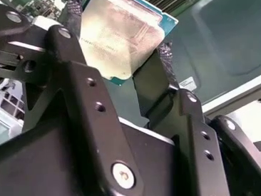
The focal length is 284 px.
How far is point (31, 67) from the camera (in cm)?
10.7
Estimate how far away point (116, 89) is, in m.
0.32
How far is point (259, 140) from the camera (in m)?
0.34
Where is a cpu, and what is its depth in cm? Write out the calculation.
Pixel: (122, 35)
Endpoints: (82, 12), (150, 54)
Size in pixels = sqrt((150 - 82)^2 + (54 - 12)^2) = 80 px
True size ≈ 4.2 cm
Distance from the camera = focal length * true size / size in pixels = 284 * 4.2 / 80 = 14.9 cm
